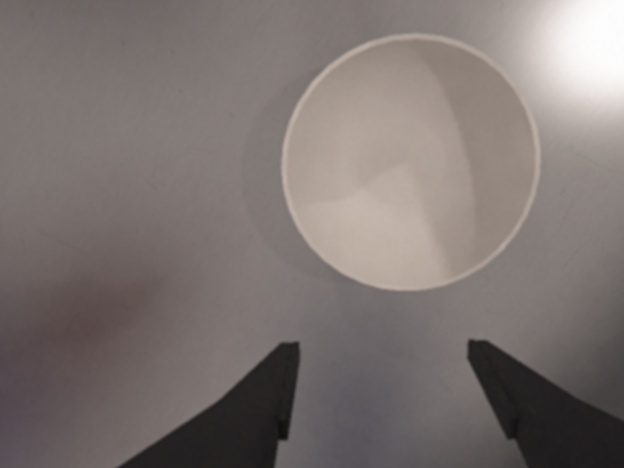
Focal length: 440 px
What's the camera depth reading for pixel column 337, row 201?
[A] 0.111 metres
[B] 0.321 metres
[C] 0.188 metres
B
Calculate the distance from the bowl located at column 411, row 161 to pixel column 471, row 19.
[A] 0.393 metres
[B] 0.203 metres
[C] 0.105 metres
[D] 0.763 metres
C
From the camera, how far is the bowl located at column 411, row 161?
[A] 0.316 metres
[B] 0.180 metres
A
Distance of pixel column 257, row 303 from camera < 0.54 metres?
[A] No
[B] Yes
B
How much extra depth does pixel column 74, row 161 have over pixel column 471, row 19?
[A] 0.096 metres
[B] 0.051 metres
B
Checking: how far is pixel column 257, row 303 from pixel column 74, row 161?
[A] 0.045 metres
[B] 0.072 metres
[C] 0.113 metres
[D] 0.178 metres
D
